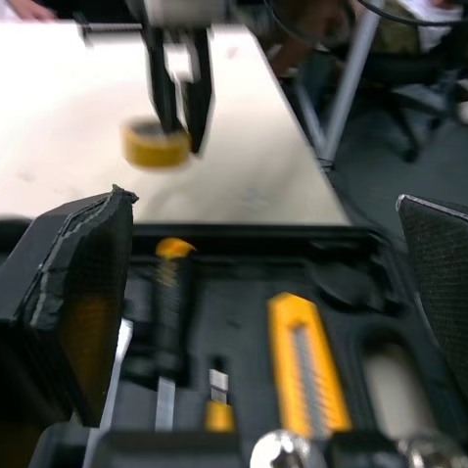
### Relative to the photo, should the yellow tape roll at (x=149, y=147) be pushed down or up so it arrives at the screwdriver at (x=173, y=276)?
Down.

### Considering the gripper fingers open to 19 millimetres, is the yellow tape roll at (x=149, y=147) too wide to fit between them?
Yes.

